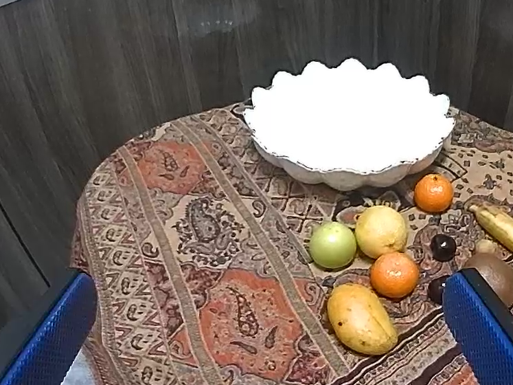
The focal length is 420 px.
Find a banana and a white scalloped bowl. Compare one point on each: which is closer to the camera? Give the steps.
Banana: pixel (494, 218), depth ≈ 42.5 cm
White scalloped bowl: pixel (326, 126), depth ≈ 63.3 cm
Depths: 42.5 < 63.3
Closer to the camera: banana
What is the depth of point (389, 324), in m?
0.334
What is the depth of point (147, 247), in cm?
46.1
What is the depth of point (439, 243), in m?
0.412
